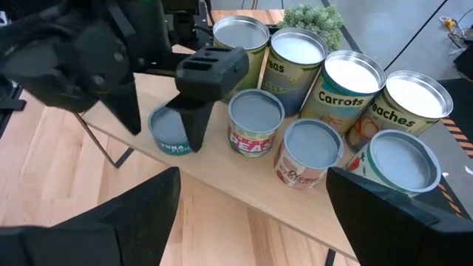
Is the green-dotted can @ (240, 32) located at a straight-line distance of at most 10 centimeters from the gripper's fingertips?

no

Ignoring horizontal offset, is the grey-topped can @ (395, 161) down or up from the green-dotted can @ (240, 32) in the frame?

down

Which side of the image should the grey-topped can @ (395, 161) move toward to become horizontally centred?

left

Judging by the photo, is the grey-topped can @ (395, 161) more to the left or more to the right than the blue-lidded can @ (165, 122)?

right

